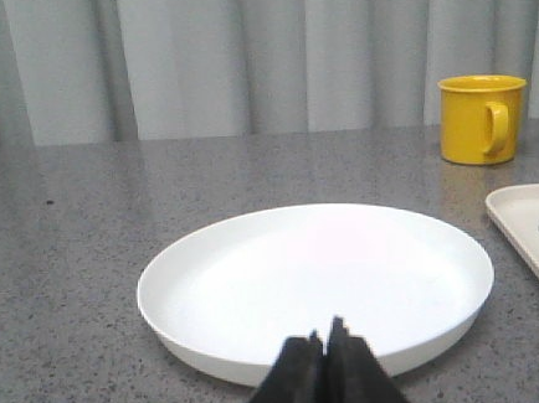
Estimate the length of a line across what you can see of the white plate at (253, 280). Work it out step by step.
Actual span: about 17.7 cm
Edges: (139, 306), (492, 278)
Span in the image = sqrt((492 - 139)^2 + (306 - 278)^2) = 354 px
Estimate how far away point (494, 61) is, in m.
0.730
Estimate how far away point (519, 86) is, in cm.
53.8
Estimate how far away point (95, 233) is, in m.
0.451
